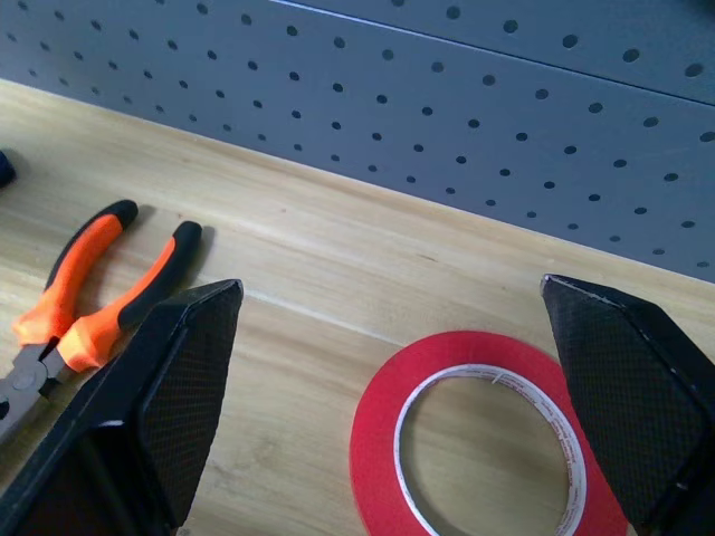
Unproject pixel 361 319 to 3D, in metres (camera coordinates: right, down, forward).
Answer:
(0.005, 0.027, 0.220)

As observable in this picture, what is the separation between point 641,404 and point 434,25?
0.181 meters

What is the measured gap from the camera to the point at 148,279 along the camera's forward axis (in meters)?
0.216

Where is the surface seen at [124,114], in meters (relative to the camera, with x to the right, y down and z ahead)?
(-0.156, -0.104, 0.301)

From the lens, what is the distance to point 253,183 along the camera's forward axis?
0.269 metres

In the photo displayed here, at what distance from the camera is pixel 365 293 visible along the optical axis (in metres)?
0.229

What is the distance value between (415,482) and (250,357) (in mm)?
90

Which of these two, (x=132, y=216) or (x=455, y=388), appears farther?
(x=132, y=216)

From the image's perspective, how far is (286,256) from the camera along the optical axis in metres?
0.239

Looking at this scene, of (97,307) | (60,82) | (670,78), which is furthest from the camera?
(60,82)

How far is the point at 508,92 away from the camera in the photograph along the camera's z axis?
0.210 metres

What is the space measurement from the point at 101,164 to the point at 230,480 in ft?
0.679

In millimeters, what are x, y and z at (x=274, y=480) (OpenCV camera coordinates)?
(-31, 85, 174)

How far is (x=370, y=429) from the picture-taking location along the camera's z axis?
0.186m

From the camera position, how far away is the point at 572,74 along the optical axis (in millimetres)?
192

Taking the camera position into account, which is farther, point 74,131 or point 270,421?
point 74,131

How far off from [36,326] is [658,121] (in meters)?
0.293

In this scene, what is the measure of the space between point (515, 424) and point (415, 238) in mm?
109

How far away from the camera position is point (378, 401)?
19.2 centimetres

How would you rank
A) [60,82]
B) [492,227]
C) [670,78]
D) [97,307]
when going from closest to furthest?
[670,78]
[97,307]
[492,227]
[60,82]

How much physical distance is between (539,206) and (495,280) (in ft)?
0.194

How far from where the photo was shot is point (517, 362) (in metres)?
0.208
